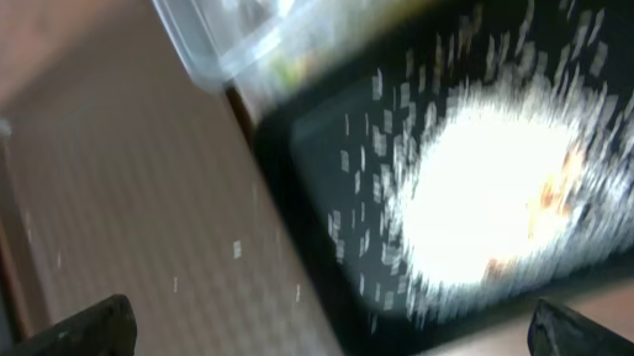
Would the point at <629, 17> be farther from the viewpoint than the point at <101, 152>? no
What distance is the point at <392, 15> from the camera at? 0.248 m
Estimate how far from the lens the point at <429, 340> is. 0.255 m
